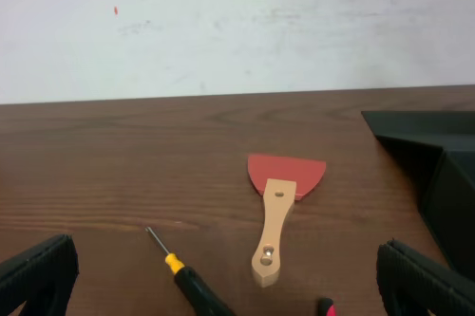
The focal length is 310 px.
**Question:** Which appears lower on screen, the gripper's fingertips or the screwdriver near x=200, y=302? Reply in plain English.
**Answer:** The screwdriver near x=200, y=302 is lower in the 2D image.

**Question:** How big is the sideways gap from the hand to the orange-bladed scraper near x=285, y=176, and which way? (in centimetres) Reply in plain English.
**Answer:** The TCP must translate sideways to align with the orange-bladed scraper near x=285, y=176, by 7 centimetres right.

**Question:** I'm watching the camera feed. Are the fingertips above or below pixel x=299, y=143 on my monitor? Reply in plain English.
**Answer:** The fingertips appear below pixel x=299, y=143 in the image.

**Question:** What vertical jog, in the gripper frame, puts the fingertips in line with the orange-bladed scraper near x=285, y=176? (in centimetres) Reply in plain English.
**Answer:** For the arm to point straight at the orange-bladed scraper near x=285, y=176, its up/down shift in the gripper's frame is 12 centimetres down.

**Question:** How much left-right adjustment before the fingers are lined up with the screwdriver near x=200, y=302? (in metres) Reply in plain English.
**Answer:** Lining my fingers up with the screwdriver near x=200, y=302 takes a sideways move of 0.02 metres left.

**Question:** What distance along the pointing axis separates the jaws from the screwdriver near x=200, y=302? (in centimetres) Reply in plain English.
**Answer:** Along the tool axis, the screwdriver near x=200, y=302 sits beyond the tool tip by 9 centimetres.

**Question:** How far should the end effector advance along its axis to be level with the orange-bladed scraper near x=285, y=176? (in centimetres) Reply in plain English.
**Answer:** Counting only the direction the gripper points, the orange-bladed scraper near x=285, y=176 is ahead of the jaw tips by 24 centimetres.

